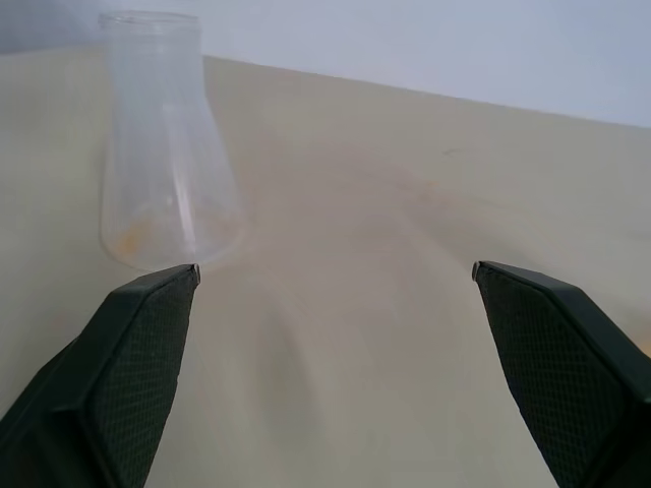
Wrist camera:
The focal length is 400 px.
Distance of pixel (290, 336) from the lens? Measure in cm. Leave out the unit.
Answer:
20.6
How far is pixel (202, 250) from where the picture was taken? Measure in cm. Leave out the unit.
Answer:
25.5
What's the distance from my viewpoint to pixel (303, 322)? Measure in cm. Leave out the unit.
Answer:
21.3
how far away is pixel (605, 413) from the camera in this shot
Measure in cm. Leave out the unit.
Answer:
5.8
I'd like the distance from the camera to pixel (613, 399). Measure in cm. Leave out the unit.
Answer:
5.7
